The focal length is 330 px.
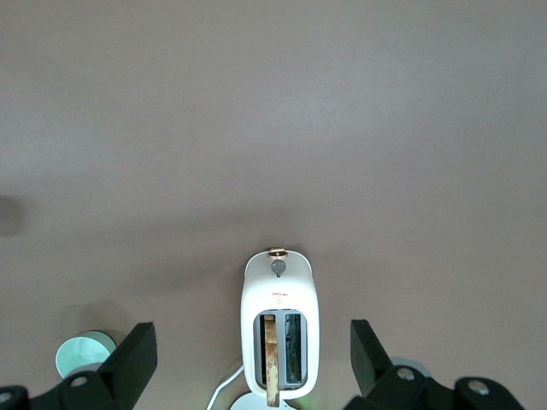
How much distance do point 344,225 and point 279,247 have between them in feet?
0.455

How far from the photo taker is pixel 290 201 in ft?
2.194

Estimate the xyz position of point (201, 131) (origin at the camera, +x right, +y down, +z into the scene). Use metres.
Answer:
(-0.146, -0.147, 0.648)

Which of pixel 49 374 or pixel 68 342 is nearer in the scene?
pixel 68 342

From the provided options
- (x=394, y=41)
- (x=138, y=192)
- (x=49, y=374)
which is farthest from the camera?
(x=49, y=374)

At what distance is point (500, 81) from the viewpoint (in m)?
0.621

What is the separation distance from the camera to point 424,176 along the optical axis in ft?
2.151

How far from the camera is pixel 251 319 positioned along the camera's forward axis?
0.541 metres

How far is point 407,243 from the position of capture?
68.1 cm

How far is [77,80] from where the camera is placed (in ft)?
2.081

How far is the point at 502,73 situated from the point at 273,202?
501 millimetres

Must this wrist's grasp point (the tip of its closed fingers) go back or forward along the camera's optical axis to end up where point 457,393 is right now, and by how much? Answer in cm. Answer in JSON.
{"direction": "back", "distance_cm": 6.7}

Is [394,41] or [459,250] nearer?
[394,41]

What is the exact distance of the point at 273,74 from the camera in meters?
0.626

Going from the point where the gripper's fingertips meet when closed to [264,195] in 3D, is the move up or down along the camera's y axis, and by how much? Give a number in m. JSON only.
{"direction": "up", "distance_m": 0.082}

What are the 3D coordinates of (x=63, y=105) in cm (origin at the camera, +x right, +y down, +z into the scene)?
(-41.6, -19.8, 64.3)

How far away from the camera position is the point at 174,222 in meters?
0.681

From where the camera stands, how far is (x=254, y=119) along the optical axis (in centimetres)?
64.2

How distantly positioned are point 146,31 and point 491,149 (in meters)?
0.701

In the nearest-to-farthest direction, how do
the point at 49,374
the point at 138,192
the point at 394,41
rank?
the point at 394,41
the point at 138,192
the point at 49,374

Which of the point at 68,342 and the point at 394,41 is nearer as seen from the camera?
the point at 394,41

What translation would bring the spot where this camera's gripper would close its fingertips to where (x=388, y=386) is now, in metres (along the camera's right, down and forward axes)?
(0.045, -0.005, -0.065)

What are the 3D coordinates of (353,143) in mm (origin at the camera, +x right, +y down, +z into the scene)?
(152, -122, 647)

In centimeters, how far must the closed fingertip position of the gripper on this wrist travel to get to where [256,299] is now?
38.6

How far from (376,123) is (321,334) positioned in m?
0.458

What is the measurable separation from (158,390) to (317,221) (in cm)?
53.4

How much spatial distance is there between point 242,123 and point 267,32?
0.570ft
